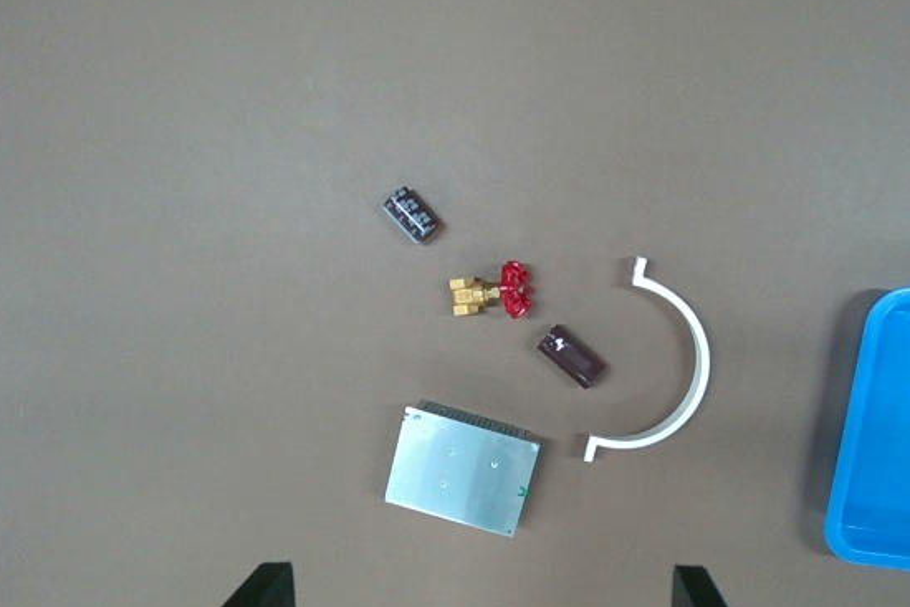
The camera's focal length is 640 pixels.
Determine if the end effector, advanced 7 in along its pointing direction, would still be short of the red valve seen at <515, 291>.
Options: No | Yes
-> Yes
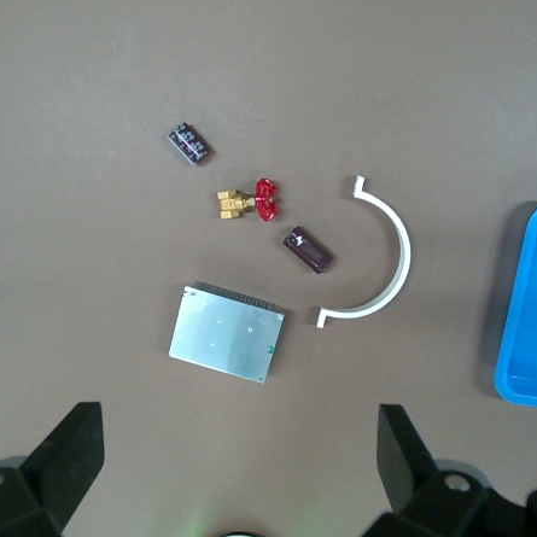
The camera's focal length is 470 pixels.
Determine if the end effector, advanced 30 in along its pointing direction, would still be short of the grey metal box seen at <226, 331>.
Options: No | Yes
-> No
